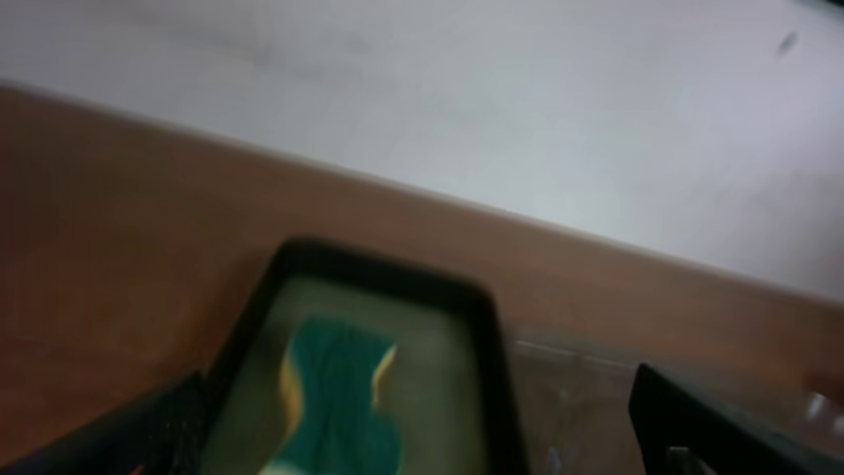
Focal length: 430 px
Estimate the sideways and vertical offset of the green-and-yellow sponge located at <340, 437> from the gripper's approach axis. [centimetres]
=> left by 4.4 centimetres, then down by 12.4 centimetres
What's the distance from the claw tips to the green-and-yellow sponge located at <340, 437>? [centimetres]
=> 15.8 centimetres
